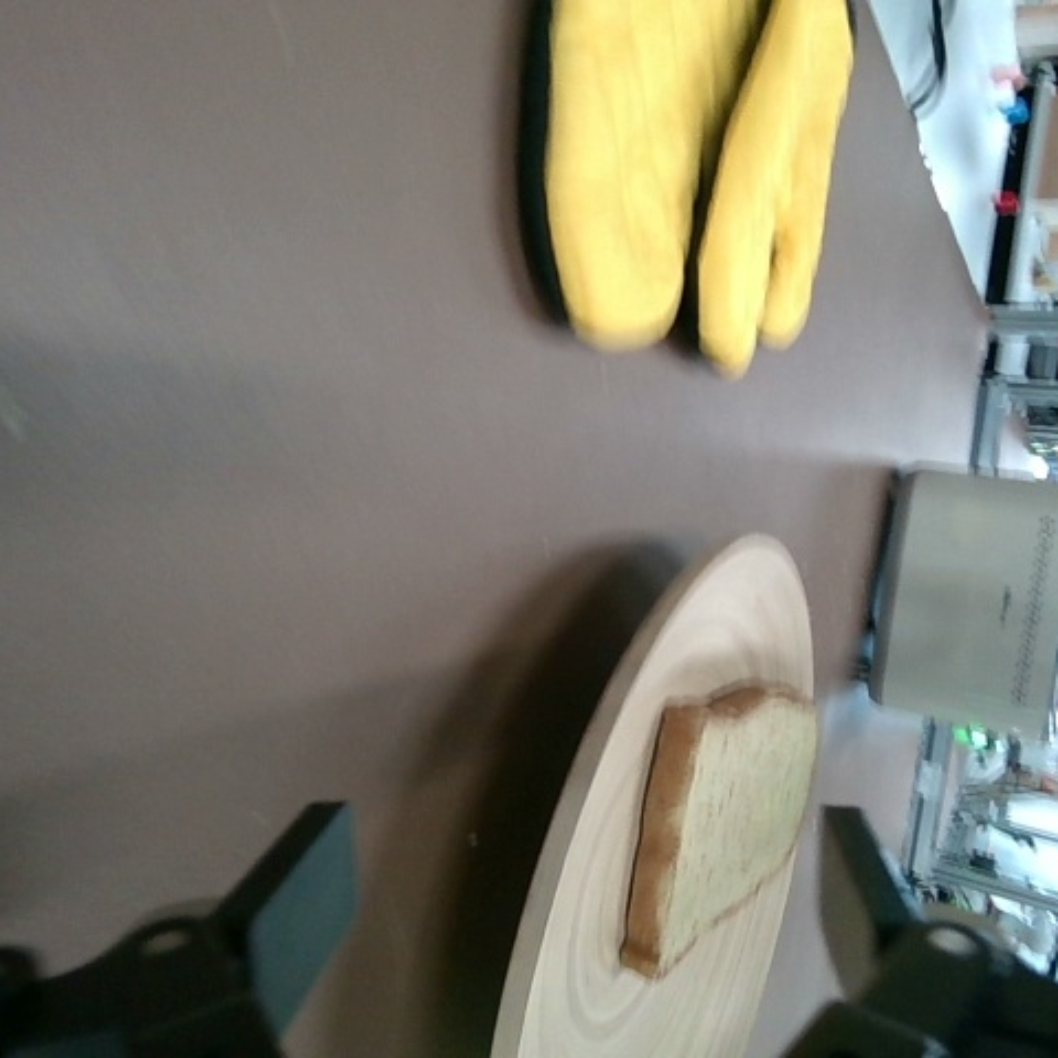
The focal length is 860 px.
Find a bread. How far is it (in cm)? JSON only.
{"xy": [726, 814], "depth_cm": 37.9}
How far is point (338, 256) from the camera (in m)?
0.194
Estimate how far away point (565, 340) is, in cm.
28.4
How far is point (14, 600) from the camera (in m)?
0.143
